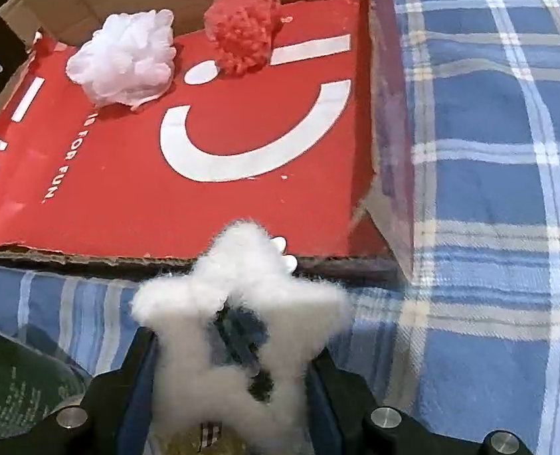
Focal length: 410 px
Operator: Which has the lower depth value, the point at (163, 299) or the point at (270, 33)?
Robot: The point at (163, 299) is closer.
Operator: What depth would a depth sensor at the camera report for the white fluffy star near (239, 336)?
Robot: 11.0 cm or so.
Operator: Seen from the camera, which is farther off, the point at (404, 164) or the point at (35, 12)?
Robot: Probably the point at (35, 12).
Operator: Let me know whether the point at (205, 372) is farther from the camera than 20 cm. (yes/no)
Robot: No
